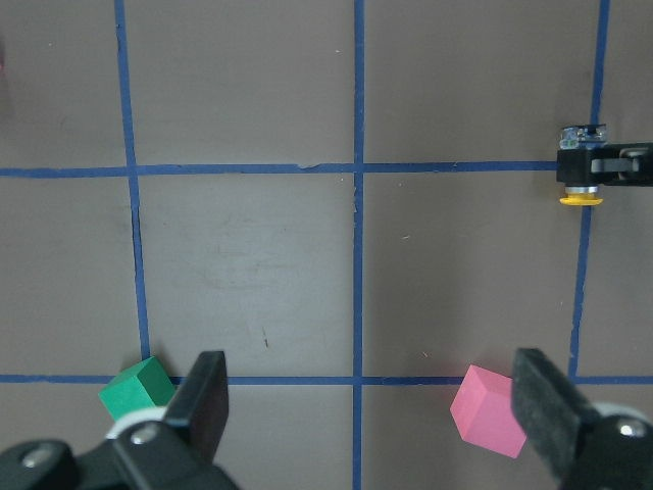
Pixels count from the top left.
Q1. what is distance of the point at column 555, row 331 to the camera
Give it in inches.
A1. Maybe 20.6in.

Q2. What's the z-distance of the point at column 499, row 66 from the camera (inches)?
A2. It's about 18.7in away.

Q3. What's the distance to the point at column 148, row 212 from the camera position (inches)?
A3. It's roughly 20.0in from the lens.

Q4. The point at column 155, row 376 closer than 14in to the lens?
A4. no

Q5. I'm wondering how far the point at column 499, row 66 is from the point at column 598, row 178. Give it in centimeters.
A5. I'd say 14.5cm.

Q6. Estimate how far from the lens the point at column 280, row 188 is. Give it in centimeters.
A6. 50.2cm from the camera.

